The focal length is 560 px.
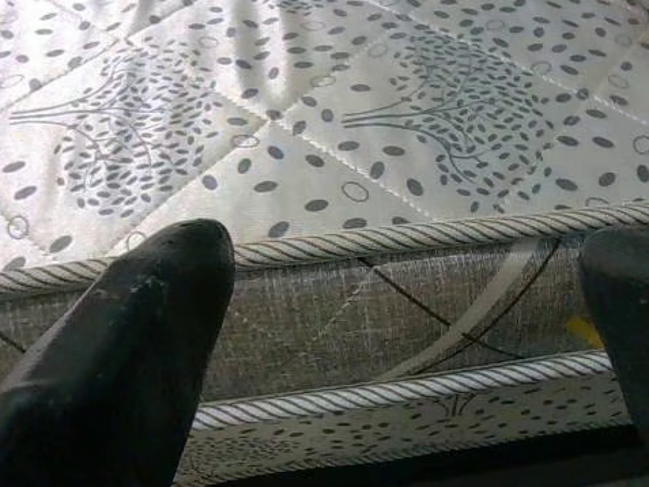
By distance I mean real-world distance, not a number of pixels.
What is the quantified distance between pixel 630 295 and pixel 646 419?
1.8 cm

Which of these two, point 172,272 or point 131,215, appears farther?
point 131,215

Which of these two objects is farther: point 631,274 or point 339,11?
point 339,11

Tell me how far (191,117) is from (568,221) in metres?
0.165

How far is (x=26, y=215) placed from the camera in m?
0.224

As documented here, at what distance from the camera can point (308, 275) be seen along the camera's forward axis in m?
0.207

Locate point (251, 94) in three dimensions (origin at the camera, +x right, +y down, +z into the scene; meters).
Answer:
(-0.034, -0.068, 0.254)

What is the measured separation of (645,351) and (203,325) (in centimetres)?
6.7

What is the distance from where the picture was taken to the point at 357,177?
0.222 meters

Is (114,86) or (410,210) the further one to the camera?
(114,86)

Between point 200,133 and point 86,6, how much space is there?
0.128 meters

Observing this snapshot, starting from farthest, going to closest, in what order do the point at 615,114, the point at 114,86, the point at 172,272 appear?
the point at 114,86 > the point at 615,114 > the point at 172,272

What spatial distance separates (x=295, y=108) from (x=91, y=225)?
0.318ft

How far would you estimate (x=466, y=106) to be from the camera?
240mm

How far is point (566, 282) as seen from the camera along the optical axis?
0.683ft

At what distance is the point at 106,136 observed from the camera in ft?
0.803

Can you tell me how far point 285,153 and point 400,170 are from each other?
4.9 cm

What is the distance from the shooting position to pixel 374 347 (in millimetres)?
220

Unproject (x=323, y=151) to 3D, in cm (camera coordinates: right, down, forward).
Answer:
(0.0, -3.9, 23.2)

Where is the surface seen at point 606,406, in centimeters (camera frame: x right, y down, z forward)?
(15.6, 9.0, 29.7)

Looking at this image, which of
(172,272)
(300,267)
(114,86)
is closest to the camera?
(172,272)

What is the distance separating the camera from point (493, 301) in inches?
8.30

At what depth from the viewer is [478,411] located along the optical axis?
284 mm
